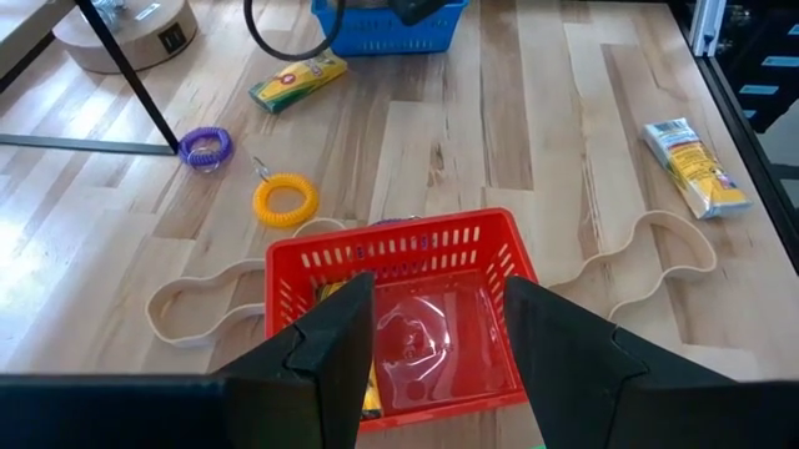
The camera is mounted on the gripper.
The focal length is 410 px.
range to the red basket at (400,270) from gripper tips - 172 mm
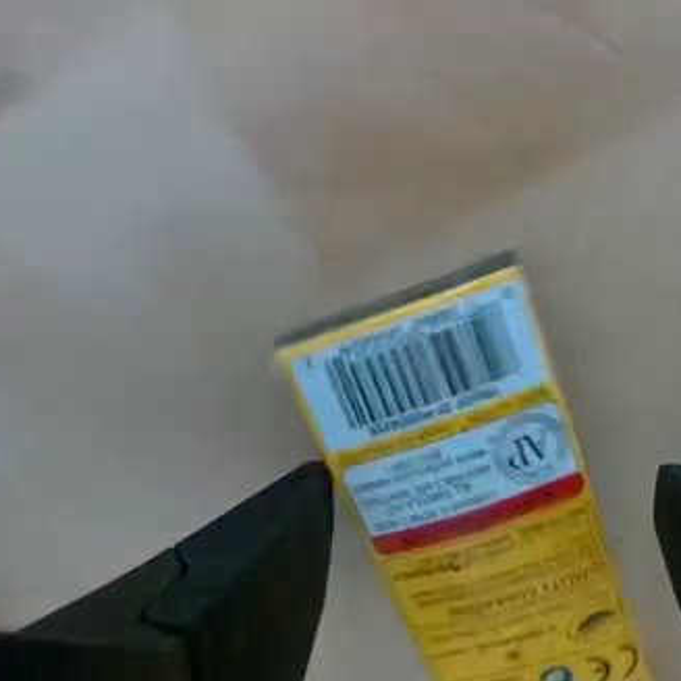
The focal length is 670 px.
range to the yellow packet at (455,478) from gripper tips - 15 mm
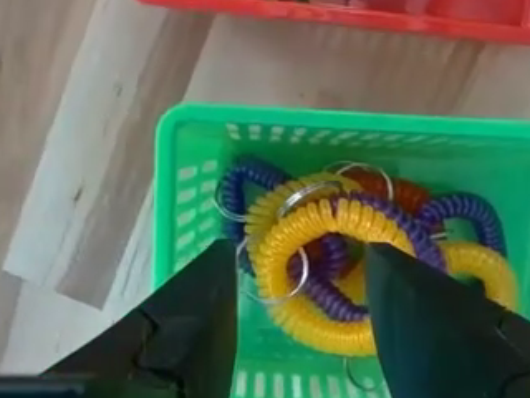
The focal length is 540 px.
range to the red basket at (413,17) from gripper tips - 79 mm
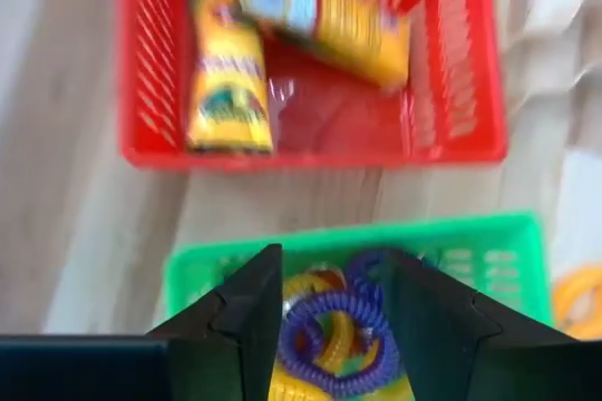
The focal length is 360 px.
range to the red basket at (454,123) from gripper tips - 108 mm
